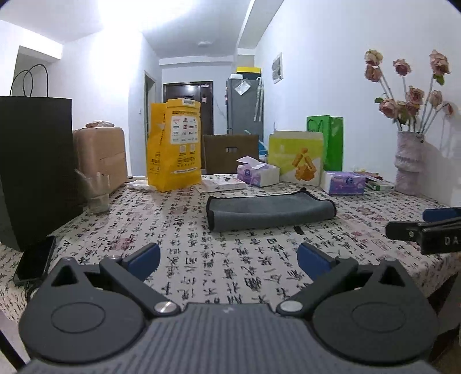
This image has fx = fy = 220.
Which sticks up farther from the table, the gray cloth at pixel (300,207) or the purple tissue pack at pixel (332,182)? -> purple tissue pack
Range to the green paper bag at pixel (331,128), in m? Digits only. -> 0.740
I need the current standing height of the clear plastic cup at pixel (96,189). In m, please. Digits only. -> 0.092
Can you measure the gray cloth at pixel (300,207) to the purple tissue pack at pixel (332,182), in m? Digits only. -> 0.225
